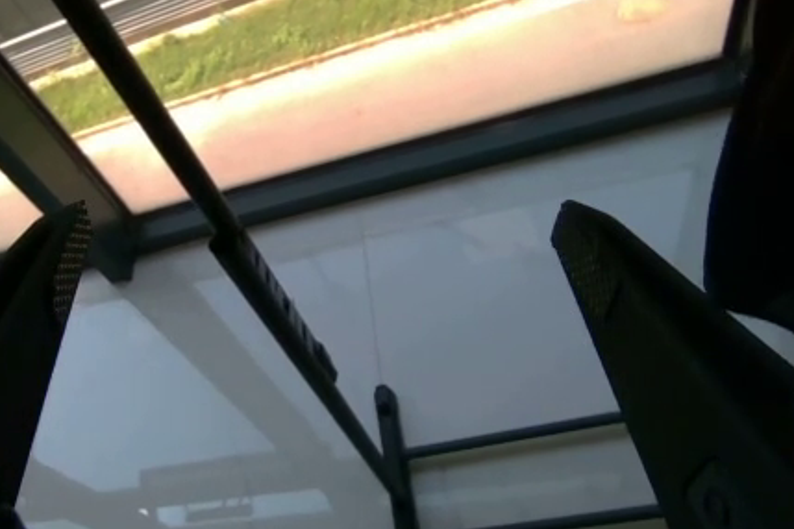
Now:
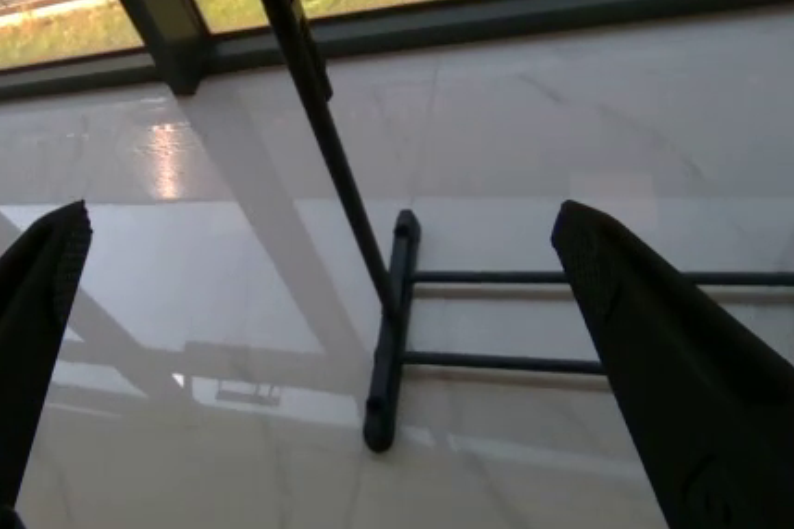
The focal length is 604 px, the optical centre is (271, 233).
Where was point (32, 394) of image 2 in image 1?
on the gripper
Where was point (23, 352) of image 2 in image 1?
on the gripper
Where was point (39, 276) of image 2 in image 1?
on the gripper
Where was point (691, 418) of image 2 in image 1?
on the gripper
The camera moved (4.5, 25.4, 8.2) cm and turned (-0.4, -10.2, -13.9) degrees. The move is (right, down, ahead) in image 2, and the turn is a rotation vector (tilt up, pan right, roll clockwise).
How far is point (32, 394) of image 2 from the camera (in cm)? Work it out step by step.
Same point in image 1: it moves with the camera, so can't triangulate
Depth ≈ 18.4 cm
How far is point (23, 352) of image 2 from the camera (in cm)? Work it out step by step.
Same point in image 1: it moves with the camera, so can't triangulate
Depth ≈ 17.9 cm
